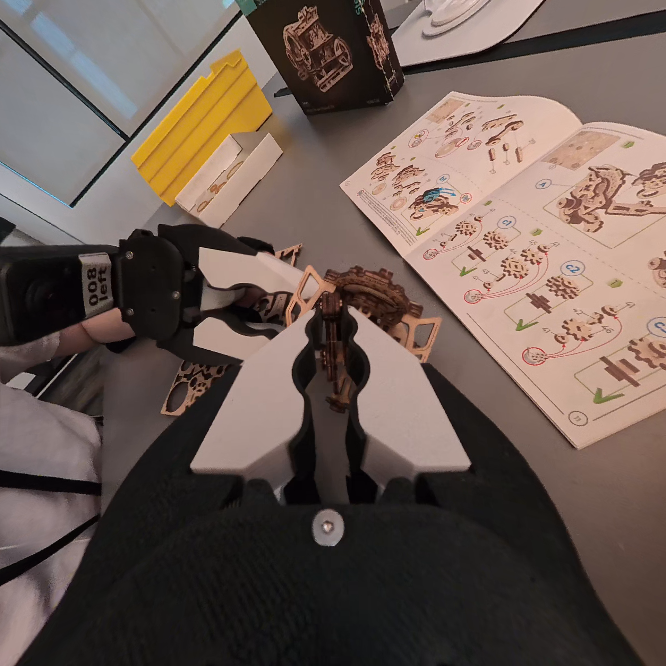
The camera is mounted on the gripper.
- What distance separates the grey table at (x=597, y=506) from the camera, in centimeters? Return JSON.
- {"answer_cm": 10.8}
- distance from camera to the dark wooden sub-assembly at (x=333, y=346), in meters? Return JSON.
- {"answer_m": 0.149}
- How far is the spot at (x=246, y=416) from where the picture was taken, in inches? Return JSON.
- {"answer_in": 3.0}
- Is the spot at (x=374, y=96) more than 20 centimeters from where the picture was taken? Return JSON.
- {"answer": true}
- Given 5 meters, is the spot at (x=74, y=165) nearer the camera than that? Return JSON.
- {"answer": true}
